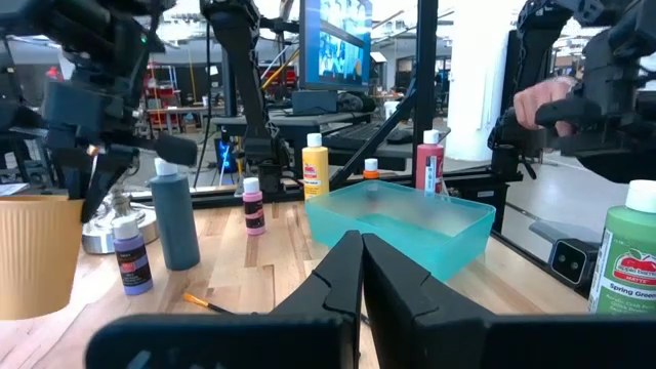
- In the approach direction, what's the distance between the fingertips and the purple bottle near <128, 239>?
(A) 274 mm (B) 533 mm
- (A)
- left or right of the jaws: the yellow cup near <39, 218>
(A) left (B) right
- (A)
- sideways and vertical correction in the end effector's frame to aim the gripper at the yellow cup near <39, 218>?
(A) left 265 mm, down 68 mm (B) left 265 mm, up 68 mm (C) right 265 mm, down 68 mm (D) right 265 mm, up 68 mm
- (A)
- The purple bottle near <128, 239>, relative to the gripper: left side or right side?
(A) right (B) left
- (B)
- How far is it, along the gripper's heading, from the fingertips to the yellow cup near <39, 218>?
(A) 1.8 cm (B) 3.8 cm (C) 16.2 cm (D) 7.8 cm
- (C)
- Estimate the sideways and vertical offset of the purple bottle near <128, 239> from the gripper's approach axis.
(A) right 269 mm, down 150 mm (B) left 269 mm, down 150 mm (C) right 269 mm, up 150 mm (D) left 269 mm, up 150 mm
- (B)
